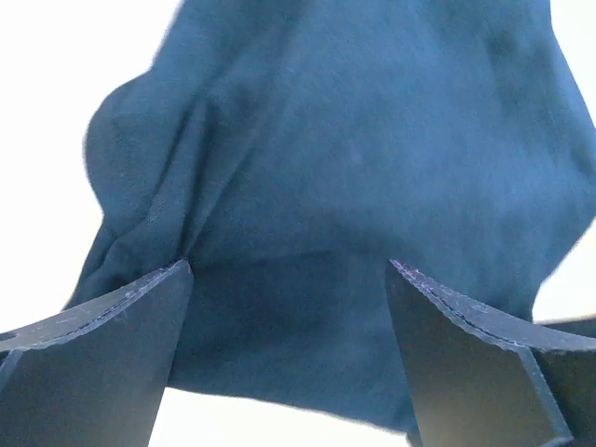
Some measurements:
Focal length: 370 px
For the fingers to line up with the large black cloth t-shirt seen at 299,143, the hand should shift 0.5 centimeters to the right.
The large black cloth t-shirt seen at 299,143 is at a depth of 16.4 centimeters.
